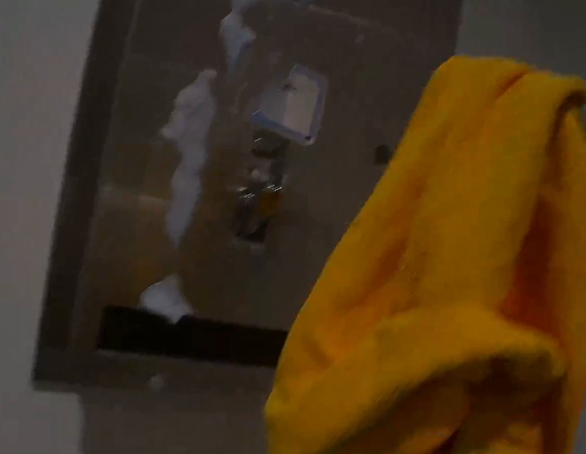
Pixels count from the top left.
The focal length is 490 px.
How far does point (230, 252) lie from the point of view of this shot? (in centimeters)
38.3 centimetres.
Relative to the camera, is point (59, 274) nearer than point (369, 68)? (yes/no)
Yes.
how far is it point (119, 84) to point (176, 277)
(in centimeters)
14.0 centimetres.
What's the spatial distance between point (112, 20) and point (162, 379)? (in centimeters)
27.0 centimetres.
